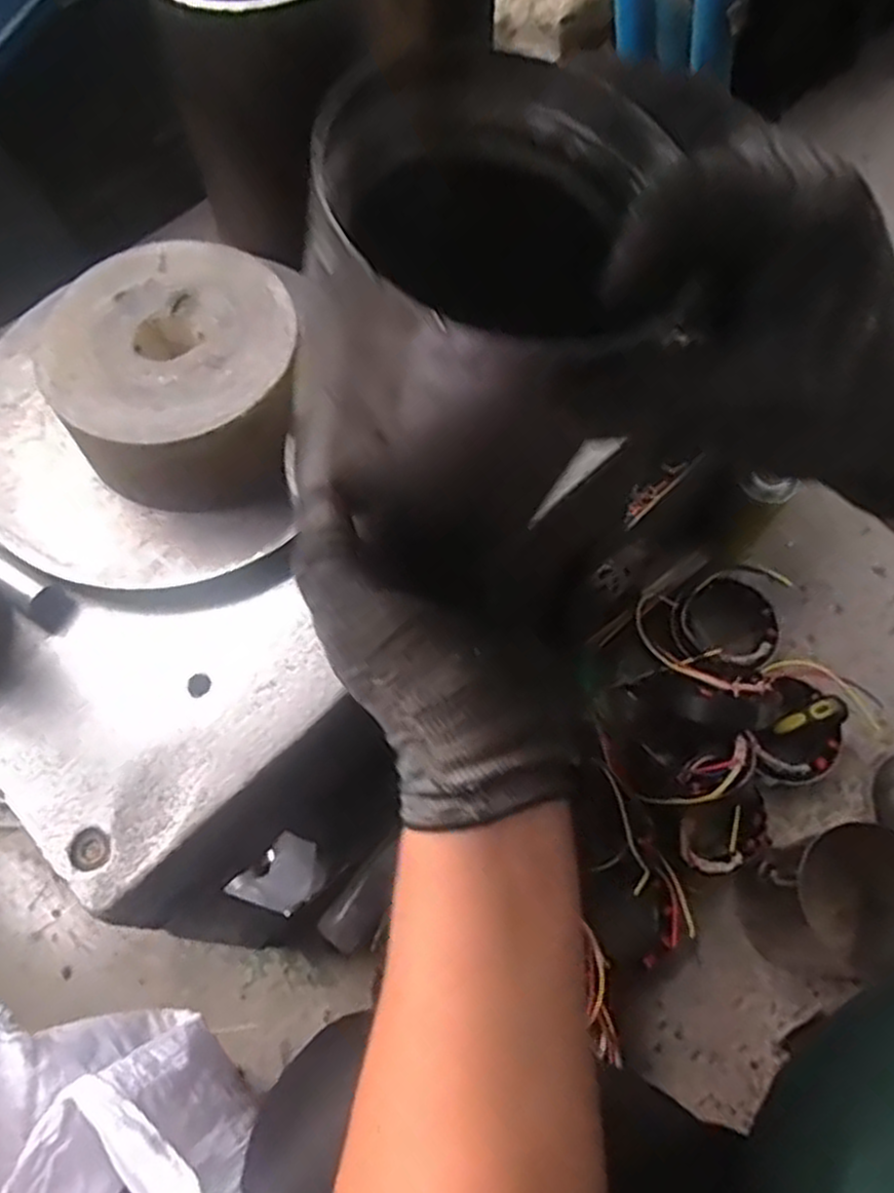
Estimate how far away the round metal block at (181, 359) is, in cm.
48.2
